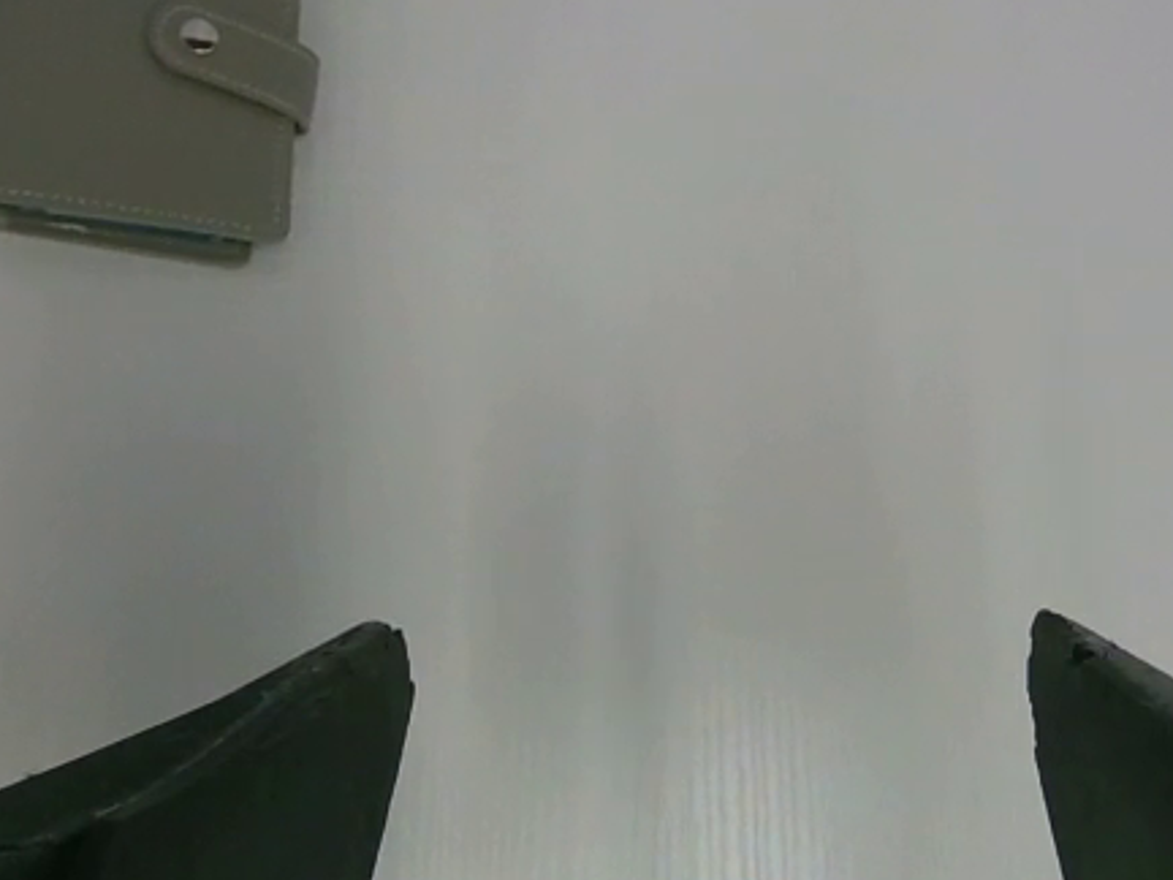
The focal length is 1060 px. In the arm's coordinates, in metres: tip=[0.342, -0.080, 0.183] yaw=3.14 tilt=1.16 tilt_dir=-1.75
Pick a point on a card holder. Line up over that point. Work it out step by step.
Card holder: at (139, 74)
Going straight down, the gripper lands at: (499, 714)
Gap right in the picture ≈ -0.108 m
Gap up in the picture ≈ 0.163 m
Picture right, in the arm's axes = (cos(yaw), sin(yaw)) = (cos(3.14), sin(3.14)) = (-1.000, 0.002)
Picture up, in the arm's axes = (-sin(yaw), cos(yaw)) = (-0.002, -1.000)
Move = gap right × picture right + gap up × picture up = -0.108 × (-1.000, 0.002) + 0.163 × (-0.002, -1.000) = (0.108, -0.163) m
Goal = tip + move = (0.342, -0.080) + (0.108, -0.163) = (0.450, -0.243) m
Distance to move = √(0.108² + (-0.163)²) = 0.196 m
Lined up before the move (within 0.02 m)? 0.196 ≥ 0.02, so no
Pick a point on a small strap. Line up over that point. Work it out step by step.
Small strap: at (199, 44)
Going straight down, the gripper lands at: (499, 714)
Gap right in the picture ≈ -0.095 m
Gap up in the picture ≈ 0.174 m
Picture right, in the arm's axes = (cos(yaw), sin(yaw)) = (cos(3.14), sin(3.14)) = (-1.000, 0.002)
Picture up, in the arm's axes = (-sin(yaw), cos(yaw)) = (-0.002, -1.000)
Move = gap right × picture right + gap up × picture up = -0.095 × (-1.000, 0.002) + 0.174 × (-0.002, -1.000) = (0.095, -0.174) m
Goal = tip + move = (0.342, -0.080) + (0.095, -0.174) = (0.437, -0.254) m
Distance to move = √(0.095² + (-0.174)²) = 0.198 m
Lined up before the move (within 0.02 m)? 0.198 ≥ 0.02, so no
